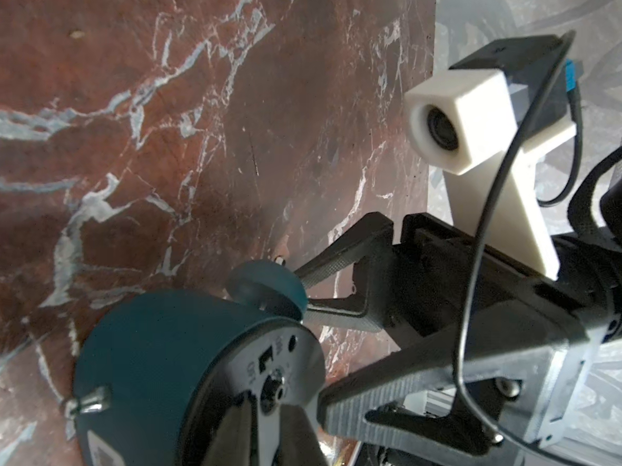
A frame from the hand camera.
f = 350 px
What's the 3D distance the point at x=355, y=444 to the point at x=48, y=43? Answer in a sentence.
I get 406 millimetres.
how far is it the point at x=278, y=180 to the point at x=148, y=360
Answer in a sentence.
It's about 123 millimetres.
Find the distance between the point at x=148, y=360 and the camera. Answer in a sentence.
The depth is 97 millimetres.
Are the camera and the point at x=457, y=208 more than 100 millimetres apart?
Yes.
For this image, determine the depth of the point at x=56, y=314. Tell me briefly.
Depth: 99 millimetres.
